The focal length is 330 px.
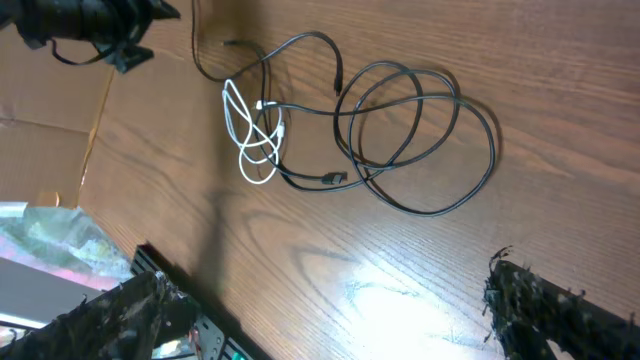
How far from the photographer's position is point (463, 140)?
36.2 cm

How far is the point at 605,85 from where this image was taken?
299mm

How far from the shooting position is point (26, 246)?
836 mm

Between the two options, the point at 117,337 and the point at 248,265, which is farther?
the point at 248,265

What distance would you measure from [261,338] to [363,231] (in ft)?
0.790

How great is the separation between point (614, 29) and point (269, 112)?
0.418 meters

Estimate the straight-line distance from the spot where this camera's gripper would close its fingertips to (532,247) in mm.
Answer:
312

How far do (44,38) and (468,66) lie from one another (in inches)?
19.48

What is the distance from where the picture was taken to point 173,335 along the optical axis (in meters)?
0.509

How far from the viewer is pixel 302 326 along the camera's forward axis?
1.498 ft

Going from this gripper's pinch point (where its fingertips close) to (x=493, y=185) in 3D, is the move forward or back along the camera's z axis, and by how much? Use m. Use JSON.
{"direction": "forward", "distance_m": 0.247}

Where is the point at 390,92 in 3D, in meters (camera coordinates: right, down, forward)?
(0.094, -0.110, 0.414)

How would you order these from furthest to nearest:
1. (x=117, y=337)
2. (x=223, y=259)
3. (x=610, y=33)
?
1. (x=223, y=259)
2. (x=610, y=33)
3. (x=117, y=337)

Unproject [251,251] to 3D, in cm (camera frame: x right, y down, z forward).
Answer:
(-10.5, 11.7, 52.0)

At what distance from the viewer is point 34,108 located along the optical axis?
0.743m

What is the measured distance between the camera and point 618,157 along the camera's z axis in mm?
290

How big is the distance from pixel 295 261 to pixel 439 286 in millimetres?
201

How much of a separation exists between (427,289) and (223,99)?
0.449 m

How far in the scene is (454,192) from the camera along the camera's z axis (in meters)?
0.363

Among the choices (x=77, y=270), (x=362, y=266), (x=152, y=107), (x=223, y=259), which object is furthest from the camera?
(x=77, y=270)

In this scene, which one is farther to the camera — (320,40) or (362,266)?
(320,40)

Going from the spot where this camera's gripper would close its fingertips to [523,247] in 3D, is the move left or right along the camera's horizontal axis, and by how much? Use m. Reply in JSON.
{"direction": "right", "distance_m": 0.208}

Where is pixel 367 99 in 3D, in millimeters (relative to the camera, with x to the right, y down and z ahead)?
(67, -104, 430)

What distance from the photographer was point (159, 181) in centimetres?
67.4

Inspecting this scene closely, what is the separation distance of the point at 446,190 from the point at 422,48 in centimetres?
17.6

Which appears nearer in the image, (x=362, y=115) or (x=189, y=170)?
(x=362, y=115)

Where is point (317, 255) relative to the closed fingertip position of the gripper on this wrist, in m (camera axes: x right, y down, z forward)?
(0.001, 0.073, 0.358)
